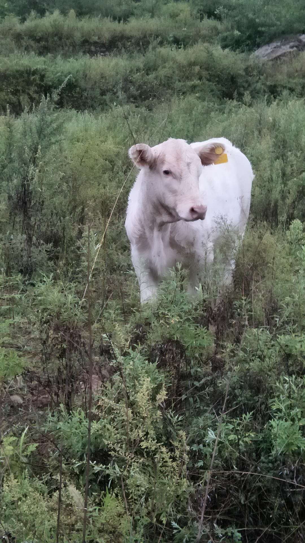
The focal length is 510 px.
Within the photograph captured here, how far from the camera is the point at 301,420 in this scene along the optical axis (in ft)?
7.57

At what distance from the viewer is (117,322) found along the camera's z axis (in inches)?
146

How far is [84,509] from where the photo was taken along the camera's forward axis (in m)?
1.85

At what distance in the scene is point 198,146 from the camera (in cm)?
445

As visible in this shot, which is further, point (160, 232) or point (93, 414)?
point (160, 232)

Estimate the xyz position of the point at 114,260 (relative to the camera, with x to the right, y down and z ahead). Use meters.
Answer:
(-0.37, -0.11, 4.93)

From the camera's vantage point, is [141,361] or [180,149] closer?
[141,361]

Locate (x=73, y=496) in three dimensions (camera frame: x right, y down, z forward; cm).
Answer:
(-32, 92, 206)

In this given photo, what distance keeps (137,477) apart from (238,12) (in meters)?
20.0

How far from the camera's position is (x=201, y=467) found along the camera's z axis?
8.30ft

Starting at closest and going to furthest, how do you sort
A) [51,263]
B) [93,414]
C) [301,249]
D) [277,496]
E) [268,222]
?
[277,496]
[93,414]
[301,249]
[51,263]
[268,222]

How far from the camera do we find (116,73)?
1484cm

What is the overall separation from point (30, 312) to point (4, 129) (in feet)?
10.5

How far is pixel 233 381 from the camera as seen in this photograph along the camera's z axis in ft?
9.12

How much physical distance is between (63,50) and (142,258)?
52.4 feet

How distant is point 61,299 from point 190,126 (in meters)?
6.47

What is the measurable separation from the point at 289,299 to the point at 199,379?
72 cm

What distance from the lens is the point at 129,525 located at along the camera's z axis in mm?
2080

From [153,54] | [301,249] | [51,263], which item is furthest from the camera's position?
[153,54]

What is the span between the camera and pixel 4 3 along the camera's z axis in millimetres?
19562

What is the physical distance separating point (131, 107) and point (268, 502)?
10.5 m

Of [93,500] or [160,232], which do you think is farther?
[160,232]

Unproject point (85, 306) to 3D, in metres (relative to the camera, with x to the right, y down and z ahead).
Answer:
(-0.58, 0.30, 4.33)
